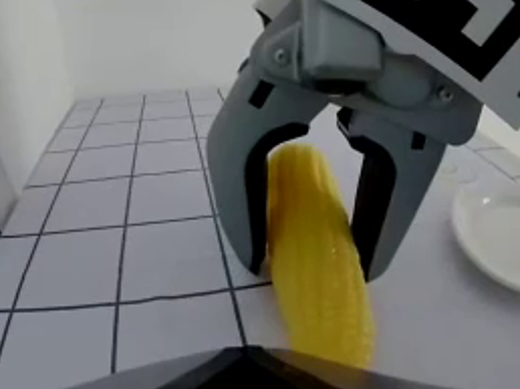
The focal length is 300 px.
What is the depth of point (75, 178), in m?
0.26
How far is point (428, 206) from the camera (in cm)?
23.4
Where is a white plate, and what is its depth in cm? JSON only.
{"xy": [510, 230], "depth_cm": 20.1}
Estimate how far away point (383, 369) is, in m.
0.13
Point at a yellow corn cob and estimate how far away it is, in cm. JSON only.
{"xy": [319, 281], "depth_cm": 13.1}
